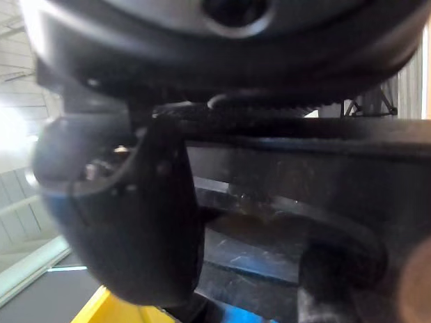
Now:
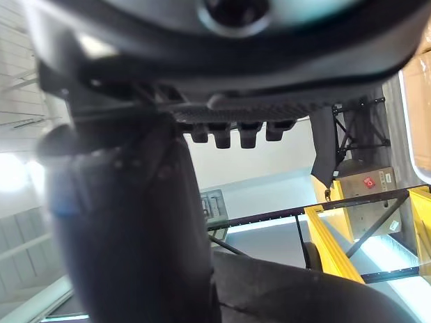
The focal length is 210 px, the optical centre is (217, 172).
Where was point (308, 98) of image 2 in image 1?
on the gripper
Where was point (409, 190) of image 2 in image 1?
hidden
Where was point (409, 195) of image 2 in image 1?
hidden
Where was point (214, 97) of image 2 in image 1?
on the gripper
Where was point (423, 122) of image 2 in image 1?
out of view
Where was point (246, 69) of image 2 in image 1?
on the gripper
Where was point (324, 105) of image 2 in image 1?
on the gripper
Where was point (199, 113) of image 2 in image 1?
on the gripper
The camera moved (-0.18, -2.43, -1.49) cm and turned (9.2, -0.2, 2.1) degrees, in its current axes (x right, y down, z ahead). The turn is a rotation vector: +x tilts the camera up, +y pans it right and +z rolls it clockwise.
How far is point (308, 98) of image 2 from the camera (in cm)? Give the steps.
Same point in image 1: it moves with the camera, so can't triangulate
Depth ≈ 6.1 cm
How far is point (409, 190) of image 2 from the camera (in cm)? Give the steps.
Same point in image 1: hidden, so can't triangulate
Depth ≈ 97.6 cm
